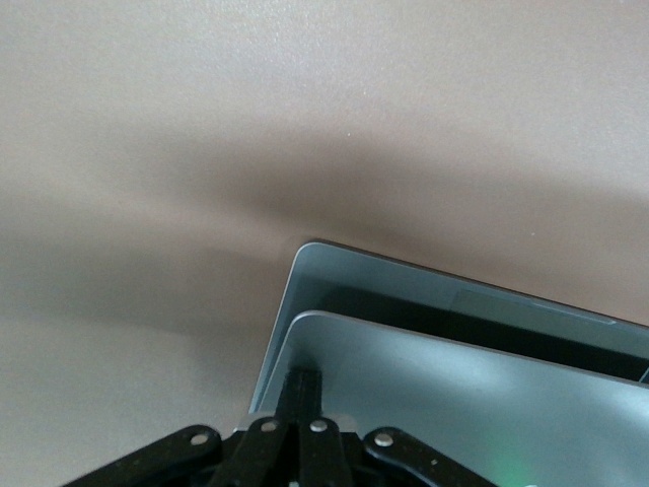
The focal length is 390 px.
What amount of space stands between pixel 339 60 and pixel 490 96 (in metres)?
0.07

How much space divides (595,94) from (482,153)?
0.181 feet

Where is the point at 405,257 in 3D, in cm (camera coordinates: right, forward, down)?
(3.9, 19.7, 0.5)

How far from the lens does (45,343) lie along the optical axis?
0.652 feet

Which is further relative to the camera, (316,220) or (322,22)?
(316,220)

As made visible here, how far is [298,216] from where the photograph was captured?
185mm

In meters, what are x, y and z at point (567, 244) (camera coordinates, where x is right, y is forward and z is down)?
(0.124, 0.201, -0.002)

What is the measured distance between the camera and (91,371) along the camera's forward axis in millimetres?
208

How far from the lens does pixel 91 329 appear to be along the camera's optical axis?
198 millimetres

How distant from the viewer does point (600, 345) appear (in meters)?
0.22

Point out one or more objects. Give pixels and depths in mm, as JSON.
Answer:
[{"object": "lid", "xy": [446, 397], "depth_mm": 178}]

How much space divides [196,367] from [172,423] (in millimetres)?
42

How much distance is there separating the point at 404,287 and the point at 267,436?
4.19 inches

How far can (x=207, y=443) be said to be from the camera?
0.11 meters

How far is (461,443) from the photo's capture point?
0.19m

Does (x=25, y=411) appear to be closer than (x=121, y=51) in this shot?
No

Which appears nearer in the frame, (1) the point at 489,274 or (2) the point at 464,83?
(2) the point at 464,83

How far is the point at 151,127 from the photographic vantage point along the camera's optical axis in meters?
0.17
